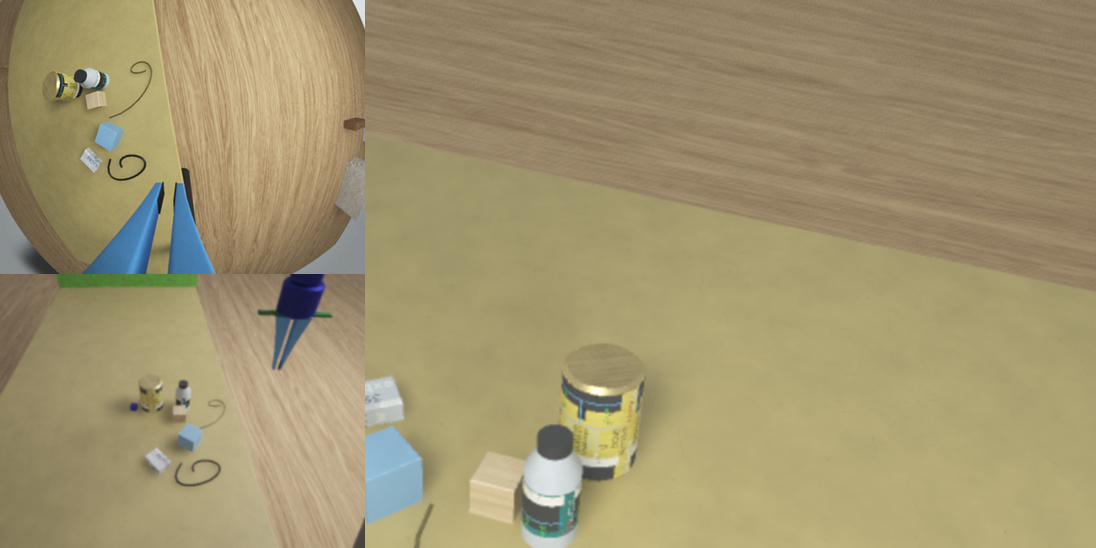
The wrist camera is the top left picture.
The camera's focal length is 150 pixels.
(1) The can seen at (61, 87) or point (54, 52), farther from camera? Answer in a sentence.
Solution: From the camera's viewpoint, the farther of the can seen at (61, 87) and point (54, 52) is point (54, 52).
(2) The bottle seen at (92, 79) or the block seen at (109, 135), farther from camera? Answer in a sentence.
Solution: From the camera's viewpoint, the farther of the bottle seen at (92, 79) and the block seen at (109, 135) is the block.
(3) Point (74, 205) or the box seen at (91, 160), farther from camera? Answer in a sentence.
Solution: From the camera's viewpoint, the farther of point (74, 205) and the box seen at (91, 160) is point (74, 205).
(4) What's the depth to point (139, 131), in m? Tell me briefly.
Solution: From the lens, point (139, 131) is about 0.375 meters away.
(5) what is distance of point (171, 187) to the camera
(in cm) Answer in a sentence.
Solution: In this image, the depth of point (171, 187) is roughly 41.2 centimeters.
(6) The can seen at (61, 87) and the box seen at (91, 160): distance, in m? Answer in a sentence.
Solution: The segment joining the can seen at (61, 87) and the box seen at (91, 160) has a length of 0.222 meters.
